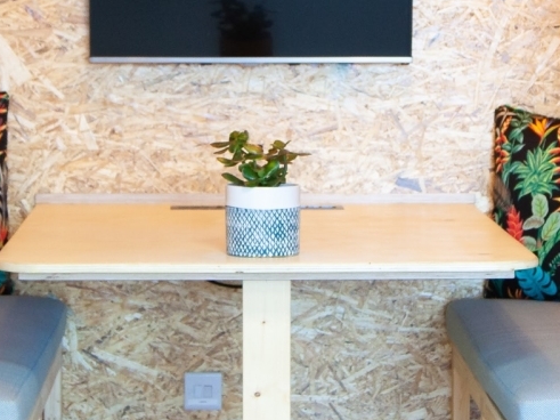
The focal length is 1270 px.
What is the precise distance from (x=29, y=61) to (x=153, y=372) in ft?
2.56

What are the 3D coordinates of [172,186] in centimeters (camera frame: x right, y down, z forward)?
(-25, -5, 296)

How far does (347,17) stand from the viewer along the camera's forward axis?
2888 millimetres

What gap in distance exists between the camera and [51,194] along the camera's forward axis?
294 cm

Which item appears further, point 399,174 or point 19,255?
point 399,174

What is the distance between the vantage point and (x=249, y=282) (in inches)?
84.9

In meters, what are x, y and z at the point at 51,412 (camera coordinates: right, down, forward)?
(-0.53, 0.47, 2.94)

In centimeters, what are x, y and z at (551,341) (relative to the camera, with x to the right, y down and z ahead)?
(51, 25, 239)

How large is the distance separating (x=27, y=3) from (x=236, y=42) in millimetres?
487

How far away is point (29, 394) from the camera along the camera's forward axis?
2237 mm

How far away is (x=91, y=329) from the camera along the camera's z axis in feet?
9.77

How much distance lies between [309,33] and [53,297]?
84 cm

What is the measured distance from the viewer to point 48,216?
106 inches

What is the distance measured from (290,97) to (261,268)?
0.96m

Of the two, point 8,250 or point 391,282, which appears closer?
point 8,250

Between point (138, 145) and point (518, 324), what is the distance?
98 cm

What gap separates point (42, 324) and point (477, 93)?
1.13 meters

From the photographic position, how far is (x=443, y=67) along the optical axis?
9.69 ft

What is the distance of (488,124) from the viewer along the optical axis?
2.97m

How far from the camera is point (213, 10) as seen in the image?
9.42 feet

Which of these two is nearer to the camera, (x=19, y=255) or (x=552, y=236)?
(x=19, y=255)
